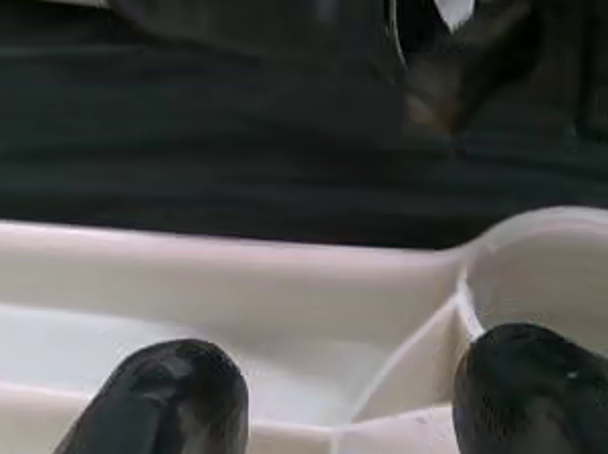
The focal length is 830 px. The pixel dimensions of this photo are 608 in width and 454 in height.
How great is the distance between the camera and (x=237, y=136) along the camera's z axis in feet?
1.003

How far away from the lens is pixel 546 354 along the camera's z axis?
0.272ft

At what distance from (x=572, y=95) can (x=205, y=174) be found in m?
0.164

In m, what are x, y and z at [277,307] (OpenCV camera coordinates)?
(-0.007, 0.020, 0.205)

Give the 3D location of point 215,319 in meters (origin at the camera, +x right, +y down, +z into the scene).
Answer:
(-0.023, 0.024, 0.213)

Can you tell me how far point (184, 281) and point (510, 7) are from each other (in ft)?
0.354

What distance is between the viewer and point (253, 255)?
0.670 feet

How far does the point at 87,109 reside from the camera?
334 millimetres

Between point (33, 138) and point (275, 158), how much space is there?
10.2 centimetres

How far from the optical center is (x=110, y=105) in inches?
13.17

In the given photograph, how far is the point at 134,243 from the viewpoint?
21.6cm

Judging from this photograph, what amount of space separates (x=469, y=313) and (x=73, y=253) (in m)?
0.108

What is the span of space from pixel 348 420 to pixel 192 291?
0.061 meters

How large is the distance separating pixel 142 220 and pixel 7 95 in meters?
0.123

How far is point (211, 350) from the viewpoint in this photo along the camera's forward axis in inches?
3.65

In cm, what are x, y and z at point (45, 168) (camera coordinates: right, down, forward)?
(-9.5, -2.1, 30.5)

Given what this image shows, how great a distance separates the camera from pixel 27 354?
21.3cm

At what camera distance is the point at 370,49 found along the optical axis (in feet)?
0.422
